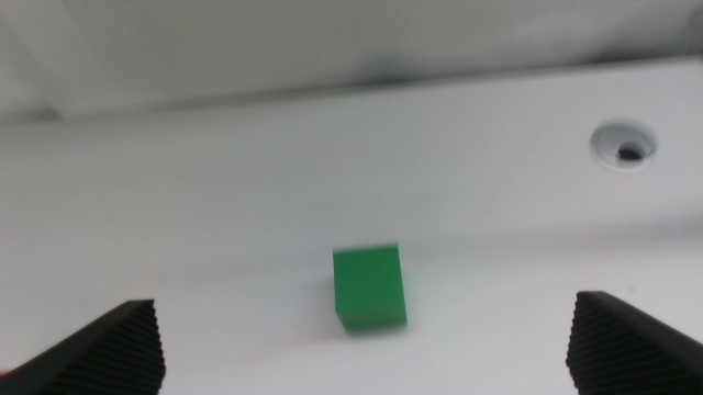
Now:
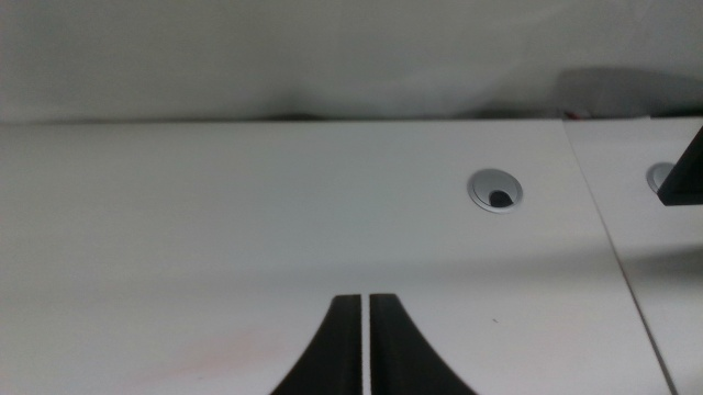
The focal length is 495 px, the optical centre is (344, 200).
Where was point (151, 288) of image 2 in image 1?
[263, 266]
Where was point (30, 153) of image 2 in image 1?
[138, 137]
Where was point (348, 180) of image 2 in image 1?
[453, 145]
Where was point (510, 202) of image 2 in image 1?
[642, 156]
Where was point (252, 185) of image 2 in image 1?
[352, 157]
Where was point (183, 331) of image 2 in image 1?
[299, 309]
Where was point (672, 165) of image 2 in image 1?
out of view
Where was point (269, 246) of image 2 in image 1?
[376, 220]
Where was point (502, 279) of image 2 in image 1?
[638, 247]
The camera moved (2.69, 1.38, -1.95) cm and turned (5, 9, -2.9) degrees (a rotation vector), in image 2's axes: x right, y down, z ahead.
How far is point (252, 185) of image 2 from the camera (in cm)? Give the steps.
Same point in image 1: (352, 157)
Lens distortion: small
Without the rotation = (352, 157) rotated by (-5, -9, 2.9) degrees = (275, 199)
Disparity in x = 275 - 252 = 23 px
Pixels from centre = 275 - 344 = -69 px
Depth = (focal length * move right - pixels from centre * move ahead) / disparity = (495 * 2.69 - (-69) * (-1.95)) / 23 = (1331.55 - 134.55) / 23 = 1197 / 23 = 52.0 cm
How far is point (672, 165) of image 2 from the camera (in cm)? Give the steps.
Same point in image 1: out of view, so can't triangulate
Depth ~ 57.7 cm
